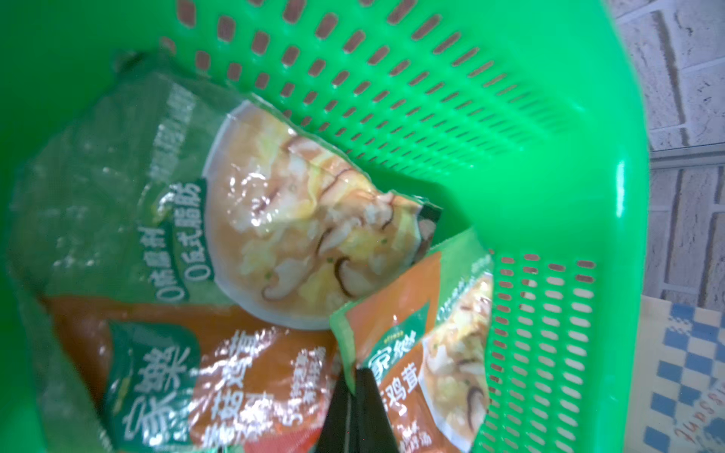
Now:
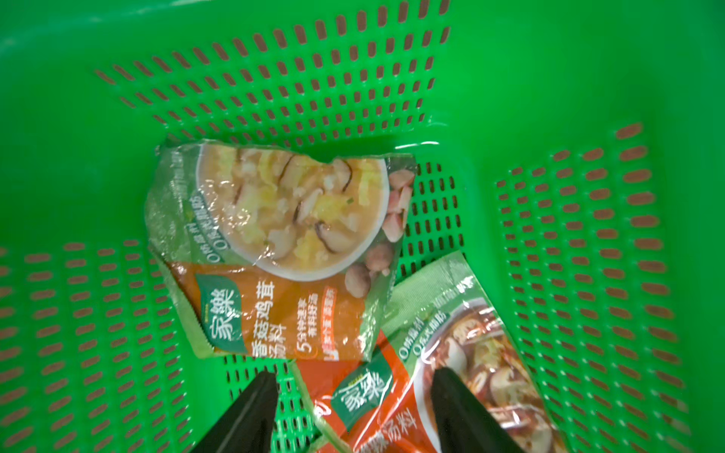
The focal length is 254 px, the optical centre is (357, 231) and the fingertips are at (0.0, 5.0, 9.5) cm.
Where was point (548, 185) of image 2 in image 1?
[514, 273]
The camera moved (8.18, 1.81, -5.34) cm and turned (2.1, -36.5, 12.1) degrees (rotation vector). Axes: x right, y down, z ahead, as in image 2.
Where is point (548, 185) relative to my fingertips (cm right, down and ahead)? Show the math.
Same point in image 1: (514, 273)
Lens distortion: small
Without the rotation = (514, 273) rotated by (-2.1, 36.5, -12.1) degrees = (1019, 233)
Parallax in x = 1019 − 548 = 471 px
Pixels from centre = 1019 − 357 = 662 px
Depth = (focal length × move right − pixels from centre × move ahead) ÷ parallax = (254 × 8.18 − 662 × (-5.34)) ÷ 471 = (2077.72 − (-3535.08)) ÷ 471 = 5612.8 ÷ 471 = 11.9 cm
Right of the camera ≈ 9.0 cm
Down from the camera ≈ -2.0 cm
From the fingertips = (right, down, depth) − fingertips = (9.0, -2.0, 11.9) − (0.0, 5.0, 9.5) = (9.0, -7.0, 2.4) cm
Is that point where the fingertips would close? no
